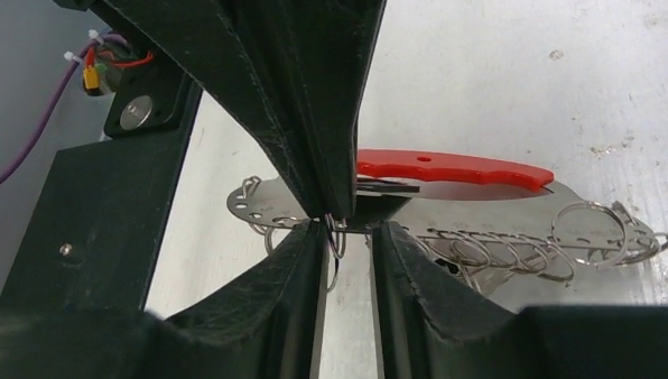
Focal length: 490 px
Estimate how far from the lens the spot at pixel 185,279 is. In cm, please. 28.8 cm
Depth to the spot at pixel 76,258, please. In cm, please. 33.3 cm
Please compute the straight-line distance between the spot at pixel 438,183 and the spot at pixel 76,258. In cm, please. 25.8 cm
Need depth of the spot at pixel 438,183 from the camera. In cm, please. 19.8 cm
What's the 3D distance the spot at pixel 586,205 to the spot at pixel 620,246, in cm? 1.8 cm
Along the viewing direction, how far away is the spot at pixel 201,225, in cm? 30.1 cm
